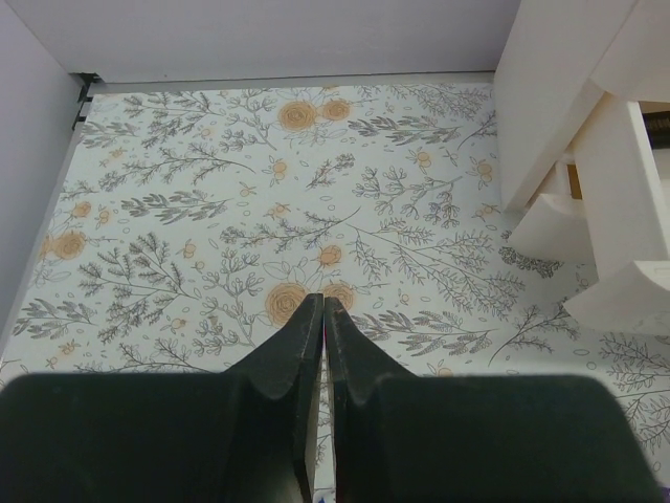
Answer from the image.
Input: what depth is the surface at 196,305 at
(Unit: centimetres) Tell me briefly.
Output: It's roughly 35.3 cm from the lens.
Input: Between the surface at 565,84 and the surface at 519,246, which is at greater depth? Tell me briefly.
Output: The surface at 519,246 lies farther out.
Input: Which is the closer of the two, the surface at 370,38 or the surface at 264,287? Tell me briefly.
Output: That's the surface at 264,287.
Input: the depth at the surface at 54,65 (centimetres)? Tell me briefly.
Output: Close to 46.6 cm.
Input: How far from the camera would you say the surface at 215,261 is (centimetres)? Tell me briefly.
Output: That's 36.8 cm.
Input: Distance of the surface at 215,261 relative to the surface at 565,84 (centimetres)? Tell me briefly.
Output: Close to 29.6 cm.
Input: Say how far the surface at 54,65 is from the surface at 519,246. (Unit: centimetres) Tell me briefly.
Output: My estimate is 53.3 cm.
